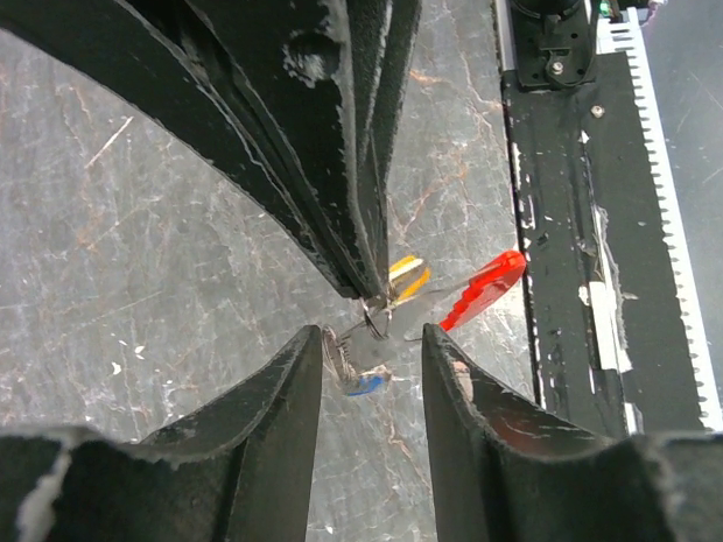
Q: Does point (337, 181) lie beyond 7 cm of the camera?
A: yes
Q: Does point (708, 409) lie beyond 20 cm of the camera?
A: yes
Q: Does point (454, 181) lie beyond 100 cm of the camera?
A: no
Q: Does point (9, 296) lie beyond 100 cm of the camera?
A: no
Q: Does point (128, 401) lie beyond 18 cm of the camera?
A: yes
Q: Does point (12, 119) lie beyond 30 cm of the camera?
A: yes
